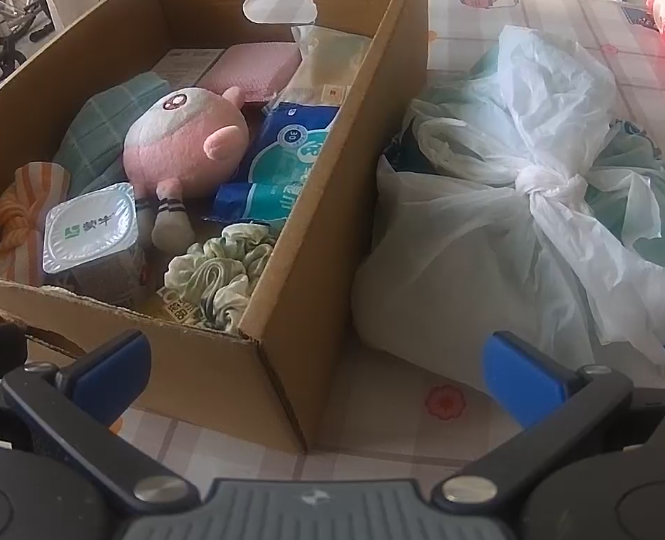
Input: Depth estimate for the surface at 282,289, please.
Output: 7.5 in.
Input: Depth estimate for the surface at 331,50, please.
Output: 17.2 in.
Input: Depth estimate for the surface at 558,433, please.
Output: 2.8 in.
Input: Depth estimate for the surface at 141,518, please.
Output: 2.2 in.
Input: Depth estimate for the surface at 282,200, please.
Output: 12.4 in.
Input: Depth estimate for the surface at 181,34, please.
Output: 19.7 in.
